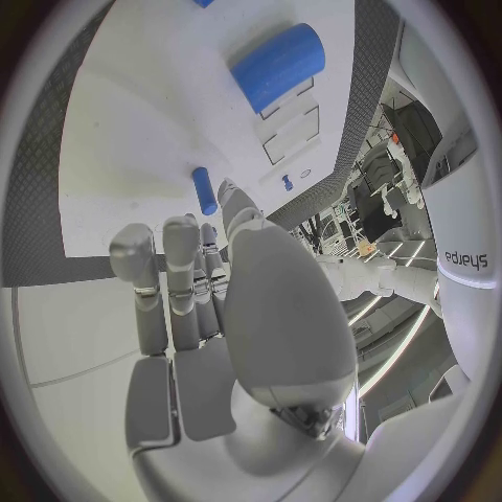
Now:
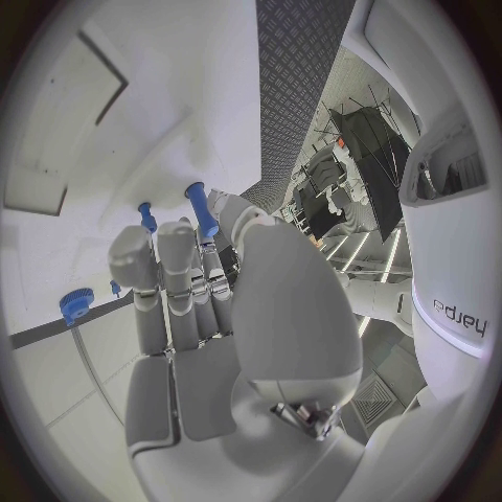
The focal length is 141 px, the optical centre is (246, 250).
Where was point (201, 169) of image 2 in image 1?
[311, 161]
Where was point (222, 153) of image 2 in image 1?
[321, 153]
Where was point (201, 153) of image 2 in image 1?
[314, 152]
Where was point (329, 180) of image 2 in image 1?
[385, 178]
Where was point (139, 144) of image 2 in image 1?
[298, 144]
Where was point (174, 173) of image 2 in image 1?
[301, 160]
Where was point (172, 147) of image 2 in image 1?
[306, 148]
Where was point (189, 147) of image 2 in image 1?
[311, 149]
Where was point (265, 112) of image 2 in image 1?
[342, 133]
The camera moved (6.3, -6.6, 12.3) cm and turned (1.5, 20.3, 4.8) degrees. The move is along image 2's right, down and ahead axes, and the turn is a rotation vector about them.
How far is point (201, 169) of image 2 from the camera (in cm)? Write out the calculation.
In image 1: (311, 161)
Lens distortion: too large to triangulate
Depth ≈ 12.0 cm
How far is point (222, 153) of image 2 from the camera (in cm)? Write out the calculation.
In image 1: (321, 153)
Lens distortion: too large to triangulate
Depth ≈ 12.1 cm
